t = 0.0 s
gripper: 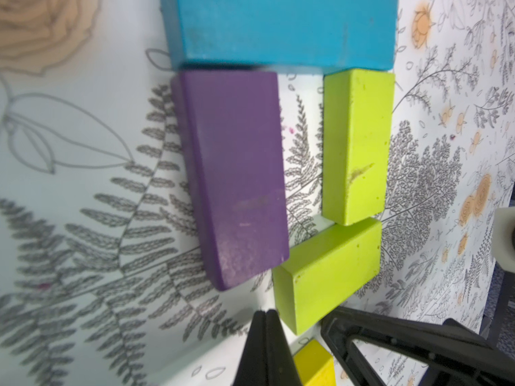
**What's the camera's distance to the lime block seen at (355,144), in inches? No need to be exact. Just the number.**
4

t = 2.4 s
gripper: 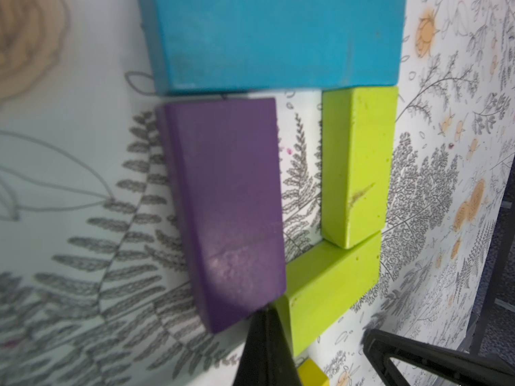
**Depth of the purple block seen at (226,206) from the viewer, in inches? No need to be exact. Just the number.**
2

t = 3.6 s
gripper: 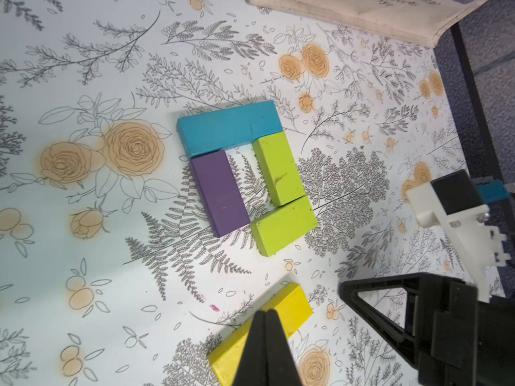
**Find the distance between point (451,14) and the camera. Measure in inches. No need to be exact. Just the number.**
13

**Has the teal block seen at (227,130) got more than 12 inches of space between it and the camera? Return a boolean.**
False

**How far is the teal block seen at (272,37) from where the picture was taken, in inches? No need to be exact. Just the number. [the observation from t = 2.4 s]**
2

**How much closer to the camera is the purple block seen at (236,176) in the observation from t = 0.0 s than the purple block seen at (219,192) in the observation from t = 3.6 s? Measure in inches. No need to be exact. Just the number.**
4

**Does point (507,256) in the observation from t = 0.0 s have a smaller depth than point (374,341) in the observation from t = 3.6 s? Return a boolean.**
True

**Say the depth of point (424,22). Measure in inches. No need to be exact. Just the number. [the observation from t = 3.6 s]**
13

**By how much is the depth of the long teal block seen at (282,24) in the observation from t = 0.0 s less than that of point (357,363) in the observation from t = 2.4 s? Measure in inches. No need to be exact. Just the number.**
4

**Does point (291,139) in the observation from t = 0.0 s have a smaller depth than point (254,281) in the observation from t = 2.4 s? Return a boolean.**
False

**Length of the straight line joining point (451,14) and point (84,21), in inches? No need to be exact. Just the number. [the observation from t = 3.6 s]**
18

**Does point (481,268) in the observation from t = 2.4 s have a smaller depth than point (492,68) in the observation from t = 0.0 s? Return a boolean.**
False

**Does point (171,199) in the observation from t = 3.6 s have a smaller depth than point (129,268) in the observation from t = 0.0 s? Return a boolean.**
False

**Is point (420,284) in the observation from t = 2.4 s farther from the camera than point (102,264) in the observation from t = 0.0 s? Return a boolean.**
True

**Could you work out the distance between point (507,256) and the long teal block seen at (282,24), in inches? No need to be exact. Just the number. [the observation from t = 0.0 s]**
6

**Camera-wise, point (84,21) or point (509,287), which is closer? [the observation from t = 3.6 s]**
point (84,21)

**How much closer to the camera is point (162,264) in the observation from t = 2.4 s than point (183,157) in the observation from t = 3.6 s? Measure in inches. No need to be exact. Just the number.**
5

